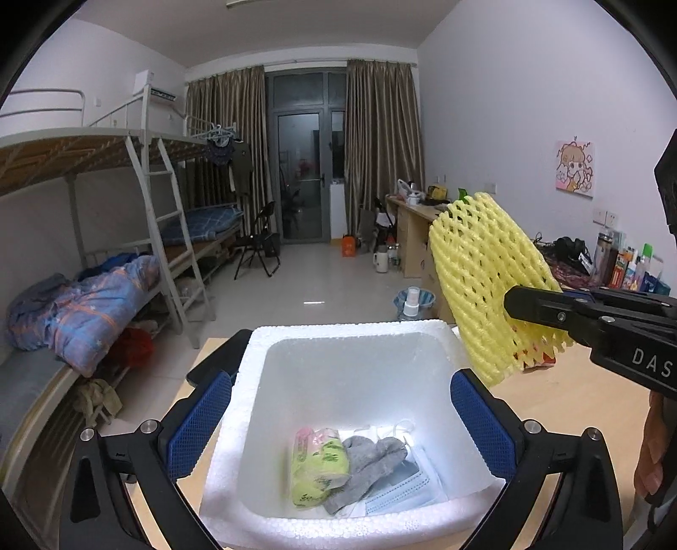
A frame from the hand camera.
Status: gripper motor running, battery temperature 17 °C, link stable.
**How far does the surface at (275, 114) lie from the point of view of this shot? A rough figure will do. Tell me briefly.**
Roughly 2939 millimetres.

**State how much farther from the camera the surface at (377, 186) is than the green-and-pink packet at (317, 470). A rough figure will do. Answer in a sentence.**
It's 3126 millimetres deeper.

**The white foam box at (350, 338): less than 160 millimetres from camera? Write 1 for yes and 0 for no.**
0

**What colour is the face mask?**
Light blue

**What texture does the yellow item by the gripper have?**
An open mesh net

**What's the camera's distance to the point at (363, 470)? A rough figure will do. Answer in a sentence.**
That's 192 millimetres.

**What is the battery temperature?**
17 °C

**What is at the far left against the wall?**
It is a metal bunk bed with a ladder.

